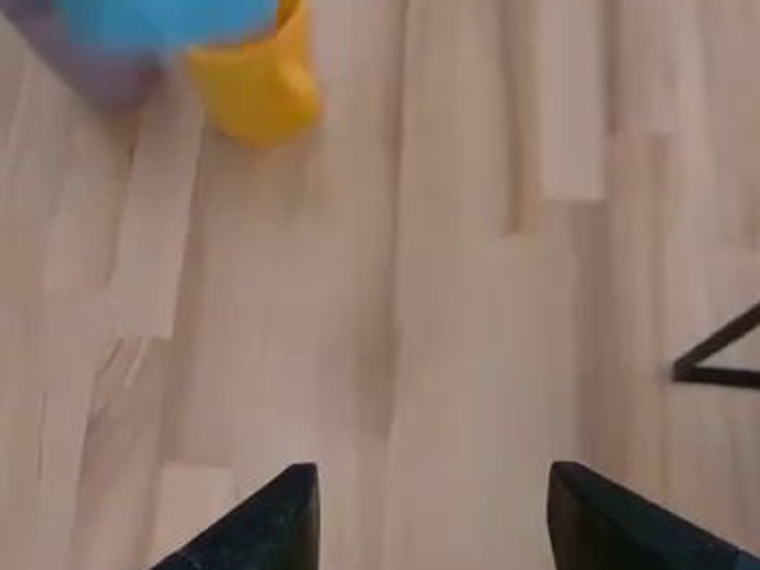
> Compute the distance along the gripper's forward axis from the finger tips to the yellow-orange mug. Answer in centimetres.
34.6
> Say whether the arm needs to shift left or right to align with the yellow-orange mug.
left
